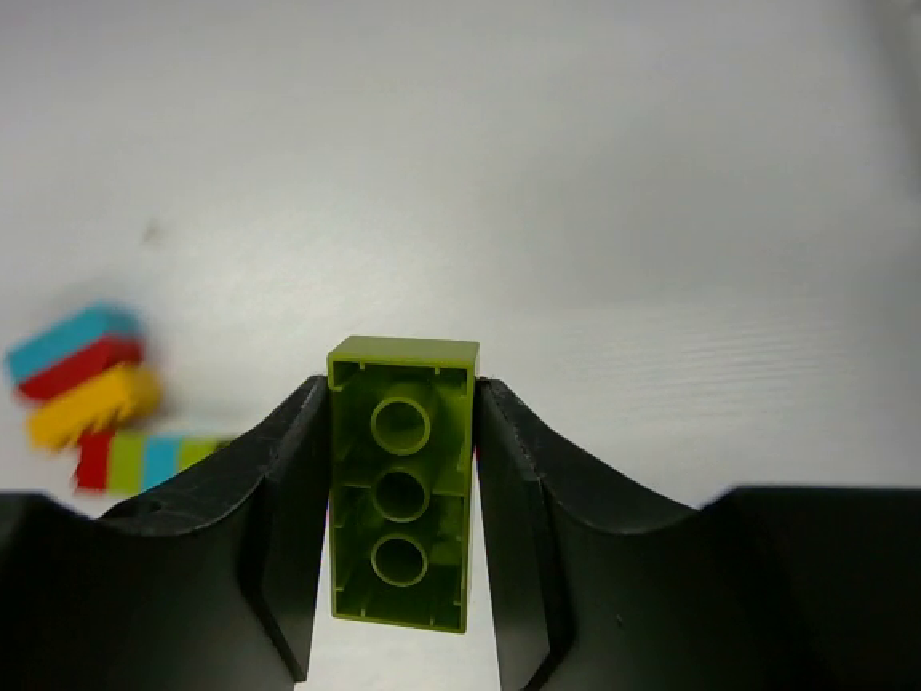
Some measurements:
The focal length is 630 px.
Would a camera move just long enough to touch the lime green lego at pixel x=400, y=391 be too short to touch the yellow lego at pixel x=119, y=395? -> Yes.
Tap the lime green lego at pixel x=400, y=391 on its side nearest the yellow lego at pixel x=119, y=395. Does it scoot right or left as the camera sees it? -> Right.
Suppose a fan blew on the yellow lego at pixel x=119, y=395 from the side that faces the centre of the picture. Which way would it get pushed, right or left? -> Left.
